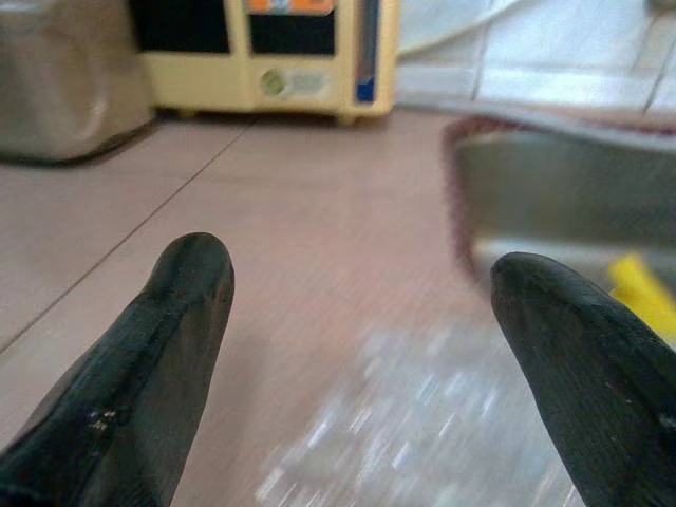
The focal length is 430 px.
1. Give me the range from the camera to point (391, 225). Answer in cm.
about 25.5 cm
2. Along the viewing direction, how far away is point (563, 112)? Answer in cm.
about 46.1 cm
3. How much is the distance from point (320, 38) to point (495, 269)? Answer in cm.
about 29.2 cm
